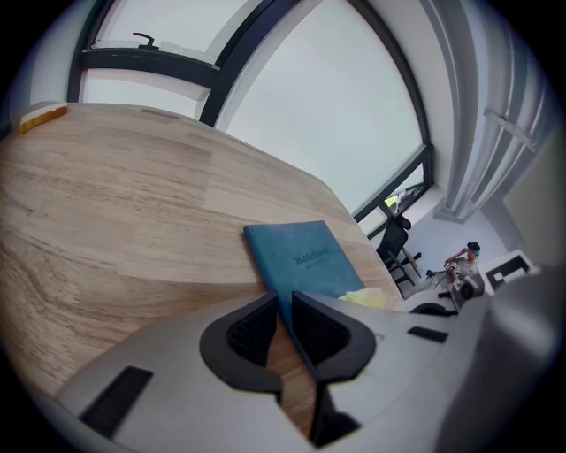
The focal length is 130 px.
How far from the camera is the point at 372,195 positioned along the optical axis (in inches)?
52.04

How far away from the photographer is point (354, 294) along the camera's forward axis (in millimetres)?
114

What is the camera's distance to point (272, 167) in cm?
33.4

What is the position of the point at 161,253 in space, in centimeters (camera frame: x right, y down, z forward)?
(-9.0, 2.1, 7.8)

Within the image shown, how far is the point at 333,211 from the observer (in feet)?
1.248

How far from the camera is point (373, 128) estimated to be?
743 millimetres

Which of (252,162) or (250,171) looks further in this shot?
(252,162)

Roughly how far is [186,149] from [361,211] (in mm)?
1632

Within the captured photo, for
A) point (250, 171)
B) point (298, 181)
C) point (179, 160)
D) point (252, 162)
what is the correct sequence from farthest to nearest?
point (298, 181) > point (252, 162) > point (250, 171) > point (179, 160)

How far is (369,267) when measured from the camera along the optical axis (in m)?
0.270

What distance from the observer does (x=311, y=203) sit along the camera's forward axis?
1.027 feet

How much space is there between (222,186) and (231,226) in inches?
2.74

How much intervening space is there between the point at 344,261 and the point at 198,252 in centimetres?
19.2

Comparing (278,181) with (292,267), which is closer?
(292,267)

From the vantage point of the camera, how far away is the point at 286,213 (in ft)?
0.705

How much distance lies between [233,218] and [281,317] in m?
0.109

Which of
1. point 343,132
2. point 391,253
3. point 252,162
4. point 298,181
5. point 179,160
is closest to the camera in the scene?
point 179,160

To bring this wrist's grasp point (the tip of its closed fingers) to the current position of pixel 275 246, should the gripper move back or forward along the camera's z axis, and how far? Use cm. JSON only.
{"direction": "forward", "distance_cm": 2.8}

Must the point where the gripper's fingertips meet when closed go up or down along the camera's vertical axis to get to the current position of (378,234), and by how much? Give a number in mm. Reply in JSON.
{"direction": "down", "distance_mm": 94}

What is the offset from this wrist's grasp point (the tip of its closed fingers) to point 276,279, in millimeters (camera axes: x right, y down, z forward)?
(-13, -6, 4)

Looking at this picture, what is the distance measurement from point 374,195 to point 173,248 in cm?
168.9

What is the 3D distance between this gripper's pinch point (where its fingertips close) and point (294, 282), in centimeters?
1.2

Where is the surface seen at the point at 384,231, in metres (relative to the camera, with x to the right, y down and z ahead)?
(1.605, 0.087, 1.807)

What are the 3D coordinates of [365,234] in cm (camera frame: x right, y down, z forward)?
(139.4, 13.7, 202.2)

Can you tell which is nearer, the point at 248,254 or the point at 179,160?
the point at 248,254

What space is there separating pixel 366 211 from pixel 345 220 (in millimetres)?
1276

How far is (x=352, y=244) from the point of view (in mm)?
297
